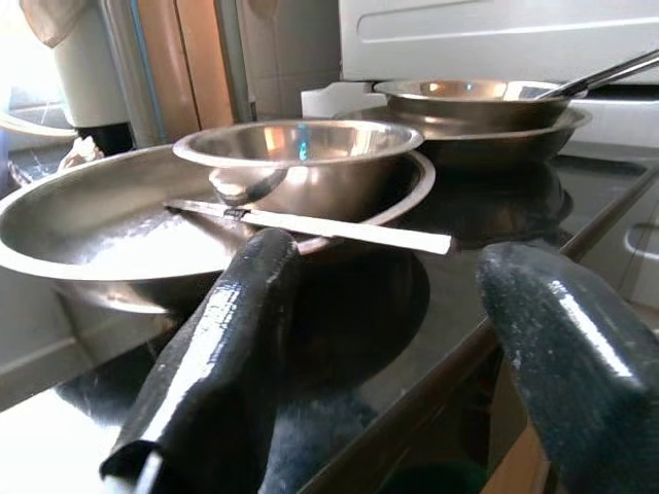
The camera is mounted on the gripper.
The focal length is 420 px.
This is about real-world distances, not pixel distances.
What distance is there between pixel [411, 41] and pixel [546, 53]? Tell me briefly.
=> About 16 centimeters apart.
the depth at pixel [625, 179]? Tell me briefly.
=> 28 centimeters, roughly.
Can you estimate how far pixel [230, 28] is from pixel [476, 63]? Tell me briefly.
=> Looks like 27 centimeters.
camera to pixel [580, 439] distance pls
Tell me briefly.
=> 6 centimeters or so.
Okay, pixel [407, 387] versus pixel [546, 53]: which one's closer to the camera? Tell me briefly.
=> Pretty sure it's pixel [407, 387].
